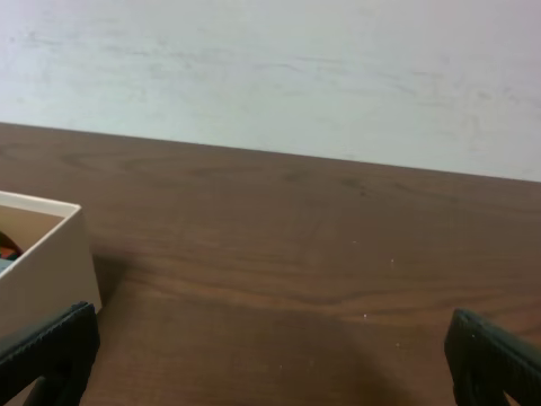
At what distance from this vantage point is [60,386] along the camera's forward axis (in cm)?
8.2

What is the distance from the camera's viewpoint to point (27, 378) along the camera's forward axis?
69 mm

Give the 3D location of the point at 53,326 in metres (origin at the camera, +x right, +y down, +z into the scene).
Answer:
(-0.048, 0.027, 0.080)

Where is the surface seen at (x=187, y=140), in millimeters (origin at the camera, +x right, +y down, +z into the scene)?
(-139, -105, 609)

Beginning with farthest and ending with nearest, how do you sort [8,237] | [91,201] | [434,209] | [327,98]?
1. [327,98]
2. [434,209]
3. [91,201]
4. [8,237]

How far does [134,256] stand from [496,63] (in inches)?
21.53

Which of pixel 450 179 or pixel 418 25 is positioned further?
pixel 450 179

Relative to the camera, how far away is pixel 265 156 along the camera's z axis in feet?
1.951

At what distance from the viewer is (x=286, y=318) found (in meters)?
0.315

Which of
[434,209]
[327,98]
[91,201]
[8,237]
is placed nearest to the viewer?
[8,237]

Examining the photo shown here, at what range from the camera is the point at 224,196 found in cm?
47.7

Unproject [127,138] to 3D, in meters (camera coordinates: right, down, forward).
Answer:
(-0.239, -0.109, 0.608)

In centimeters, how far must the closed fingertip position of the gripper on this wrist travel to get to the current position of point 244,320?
22.4

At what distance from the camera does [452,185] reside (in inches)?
22.39

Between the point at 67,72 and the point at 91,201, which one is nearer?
the point at 91,201

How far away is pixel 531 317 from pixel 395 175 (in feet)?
0.930

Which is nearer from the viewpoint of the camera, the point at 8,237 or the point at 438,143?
the point at 8,237

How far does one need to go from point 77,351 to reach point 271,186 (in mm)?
432

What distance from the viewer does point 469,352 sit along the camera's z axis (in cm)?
8.5

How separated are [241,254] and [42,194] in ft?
0.873

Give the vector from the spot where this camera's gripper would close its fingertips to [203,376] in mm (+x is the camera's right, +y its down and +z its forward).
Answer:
(-47, 90, 167)

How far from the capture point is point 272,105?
0.570m

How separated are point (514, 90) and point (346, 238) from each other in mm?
360

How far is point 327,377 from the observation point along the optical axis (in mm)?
272

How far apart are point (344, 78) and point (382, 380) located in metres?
0.419

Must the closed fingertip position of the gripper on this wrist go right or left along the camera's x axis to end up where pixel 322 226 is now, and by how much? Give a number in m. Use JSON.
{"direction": "right", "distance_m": 0.064}

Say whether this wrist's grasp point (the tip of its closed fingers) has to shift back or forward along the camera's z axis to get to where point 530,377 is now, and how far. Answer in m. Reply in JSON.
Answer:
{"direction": "back", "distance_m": 0.029}
